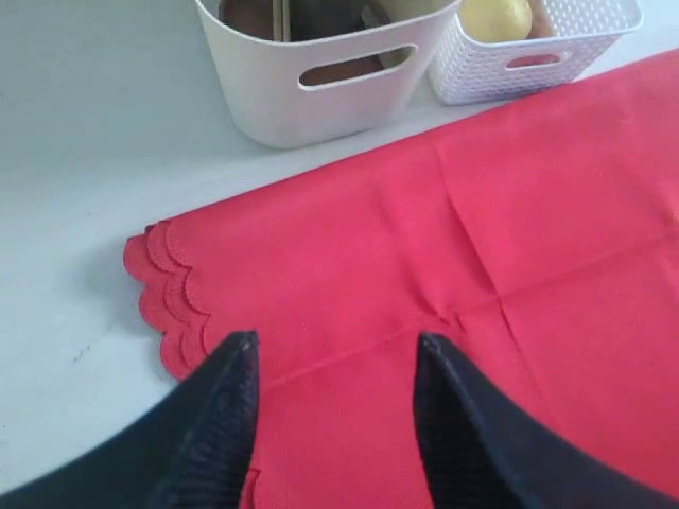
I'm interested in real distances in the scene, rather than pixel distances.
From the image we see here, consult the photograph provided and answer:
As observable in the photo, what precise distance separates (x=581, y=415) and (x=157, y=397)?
0.29 meters

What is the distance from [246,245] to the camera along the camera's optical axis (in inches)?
15.33

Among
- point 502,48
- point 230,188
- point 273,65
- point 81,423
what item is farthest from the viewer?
point 230,188

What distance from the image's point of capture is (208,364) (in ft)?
0.32

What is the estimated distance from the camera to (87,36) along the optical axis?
0.45 m

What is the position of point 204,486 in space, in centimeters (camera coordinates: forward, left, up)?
(7.4, 1.9, -3.6)

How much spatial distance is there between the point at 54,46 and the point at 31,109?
0.06 meters

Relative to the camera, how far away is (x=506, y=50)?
15.17 inches

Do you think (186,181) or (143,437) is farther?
(186,181)

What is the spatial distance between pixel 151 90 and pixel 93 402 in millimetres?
245

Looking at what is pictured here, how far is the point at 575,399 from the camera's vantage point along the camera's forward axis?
0.38 meters

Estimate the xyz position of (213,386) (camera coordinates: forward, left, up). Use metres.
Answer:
(0.089, 0.021, -0.026)

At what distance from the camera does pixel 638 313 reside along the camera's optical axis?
0.40m

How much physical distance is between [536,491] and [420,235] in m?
0.35

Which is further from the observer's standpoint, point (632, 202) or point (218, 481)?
point (632, 202)

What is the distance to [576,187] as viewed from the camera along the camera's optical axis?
438 millimetres

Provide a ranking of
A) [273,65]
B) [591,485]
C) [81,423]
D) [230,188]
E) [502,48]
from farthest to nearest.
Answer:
[230,188] → [502,48] → [81,423] → [273,65] → [591,485]

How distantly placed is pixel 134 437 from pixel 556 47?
40.9 centimetres

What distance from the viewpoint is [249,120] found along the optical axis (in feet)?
1.28

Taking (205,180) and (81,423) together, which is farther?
(205,180)

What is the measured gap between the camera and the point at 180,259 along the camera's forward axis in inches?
14.56

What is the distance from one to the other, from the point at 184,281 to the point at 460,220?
0.712 ft

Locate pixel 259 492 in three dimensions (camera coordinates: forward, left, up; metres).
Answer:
(0.337, 0.050, -0.168)
